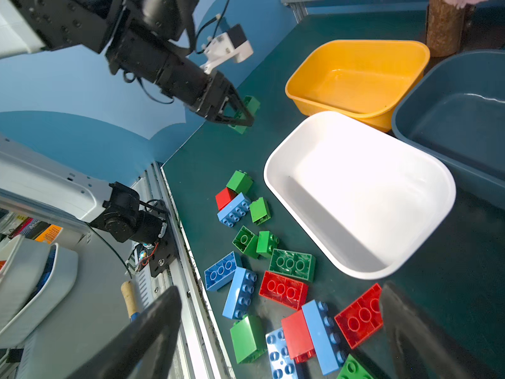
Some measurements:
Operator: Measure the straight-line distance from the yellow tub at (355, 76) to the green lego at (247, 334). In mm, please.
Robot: 482 millimeters.
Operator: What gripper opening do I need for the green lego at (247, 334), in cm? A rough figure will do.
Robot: 4 centimeters.
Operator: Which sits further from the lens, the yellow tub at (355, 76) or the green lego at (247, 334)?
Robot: The yellow tub.
